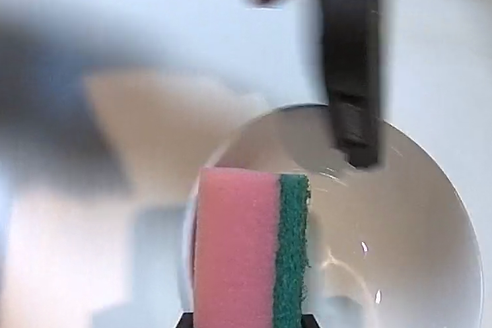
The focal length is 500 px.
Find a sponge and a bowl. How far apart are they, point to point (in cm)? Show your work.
Sponge: at (252, 282), depth ≈ 12.6 cm
Bowl: at (394, 256), depth ≈ 29.5 cm
Difference across the image ≈ 9.1 cm
Depth difference = 29.5 - 12.6 = 16.9 cm
Distance = sqrt(difference across the image^2 + depth difference^2) = sqrt(9.1^2 + 16.9^2) = 19.2 cm
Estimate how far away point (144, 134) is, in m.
0.291
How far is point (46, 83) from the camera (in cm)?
27.8
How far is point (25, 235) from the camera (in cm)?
24.7
